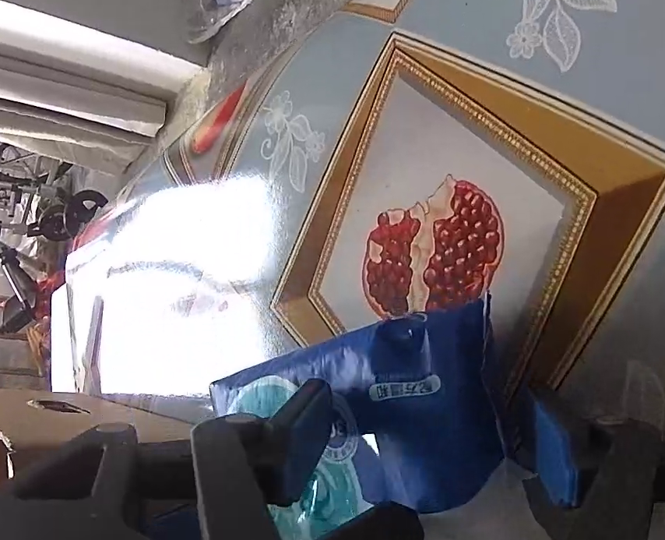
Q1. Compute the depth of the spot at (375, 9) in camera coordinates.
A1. Roughly 0.227m.

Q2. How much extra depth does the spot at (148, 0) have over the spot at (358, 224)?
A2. Roughly 1.161m.

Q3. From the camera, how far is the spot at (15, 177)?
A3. Roughly 1.778m.

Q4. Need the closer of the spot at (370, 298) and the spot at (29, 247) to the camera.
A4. The spot at (370, 298).

